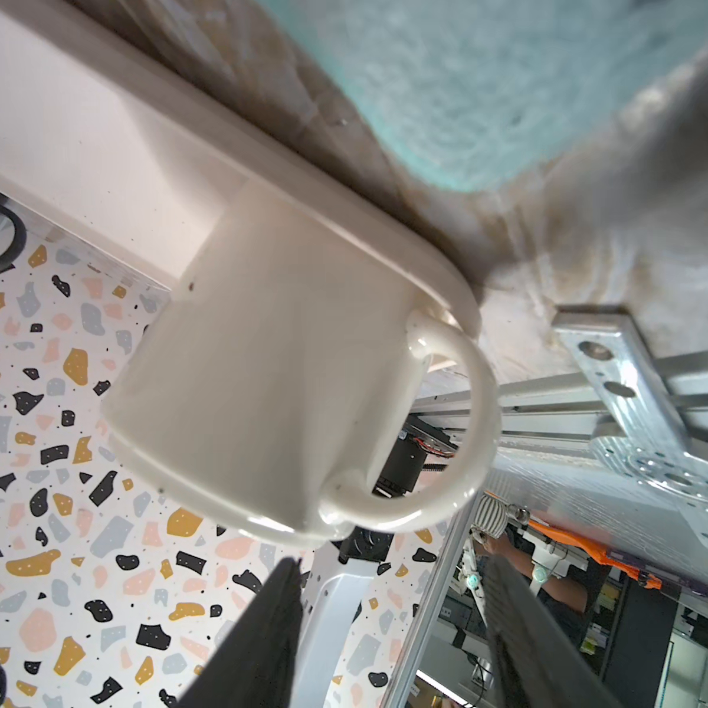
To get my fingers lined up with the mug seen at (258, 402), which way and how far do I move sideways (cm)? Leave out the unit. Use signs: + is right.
-3.1
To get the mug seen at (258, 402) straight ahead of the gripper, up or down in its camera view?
up
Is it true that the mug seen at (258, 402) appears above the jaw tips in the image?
yes
